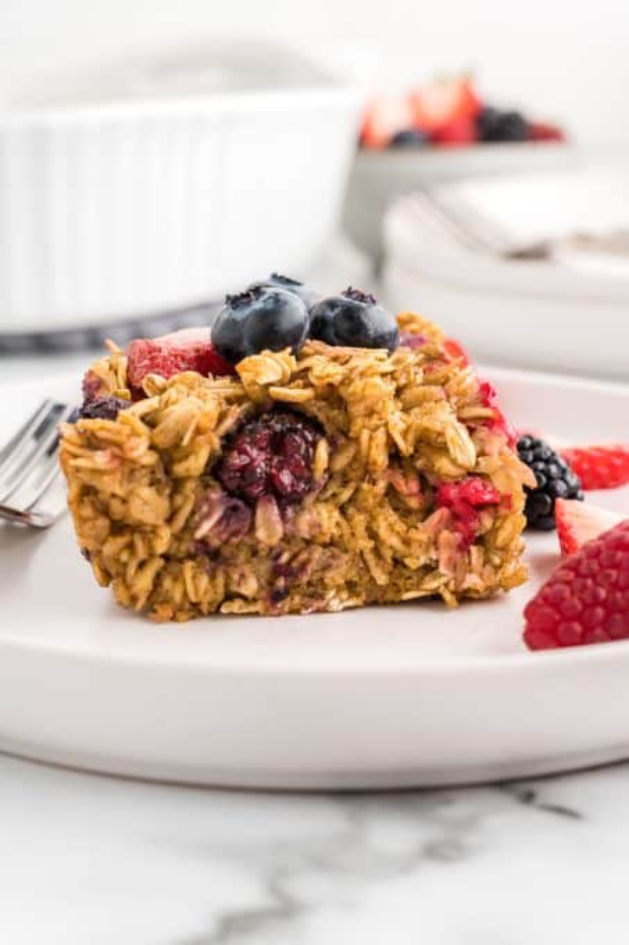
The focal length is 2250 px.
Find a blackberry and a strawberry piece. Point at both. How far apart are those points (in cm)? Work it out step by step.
Blackberry: pixel (546, 481), depth ≈ 39.9 cm
Strawberry piece: pixel (172, 357), depth ≈ 38.0 cm
Offset across the image ≈ 6.8 cm
Depth offset = 39.9 - 38.0 = 1.9 cm
Straight-line distance = √(offset across the image² + depth offset²) = √(6.8² + 1.9²) = 7.1 cm
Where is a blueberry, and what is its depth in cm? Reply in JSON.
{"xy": [260, 323], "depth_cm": 36.6}
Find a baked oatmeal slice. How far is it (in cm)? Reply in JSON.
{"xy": [299, 480], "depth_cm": 36.0}
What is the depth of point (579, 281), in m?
0.524
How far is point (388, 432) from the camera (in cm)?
36.3
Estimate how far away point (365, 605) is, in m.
0.367
